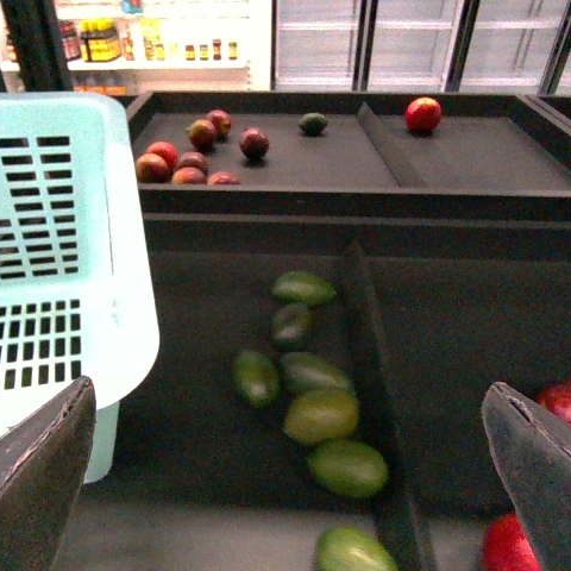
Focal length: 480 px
Prompt: Tell me how much farther the gripper must advance to line up with the avocado.
Response: approximately 9.5 inches

Prompt: Does the end effector need a leftward or rightward shift to align with the avocado?
Response: right

Prompt: Seen from my wrist camera, is the avocado above or below my line, and how far?
Response: down by 12.5 inches

